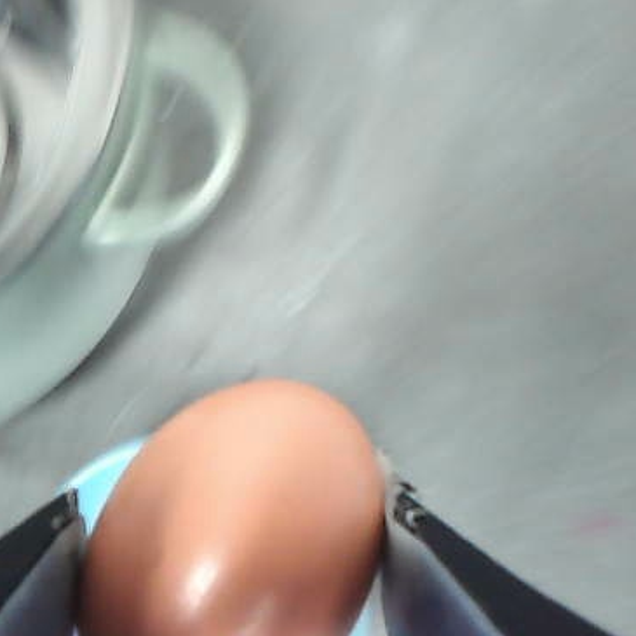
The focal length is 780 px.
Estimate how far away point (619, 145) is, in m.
0.368
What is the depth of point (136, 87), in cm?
22.7
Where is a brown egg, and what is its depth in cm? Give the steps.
Pixel: (236, 549)
Edge pixels: (110, 497), (351, 626)
Apparent size = √((351 − 110)² + (626 − 497)²) = 273 px
Actual size ≈ 4.0 cm
Depth = focal length × actual size ÷ apparent size = 780 × 4.0 ÷ 273 = 11.4 cm
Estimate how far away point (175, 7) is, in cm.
37.5
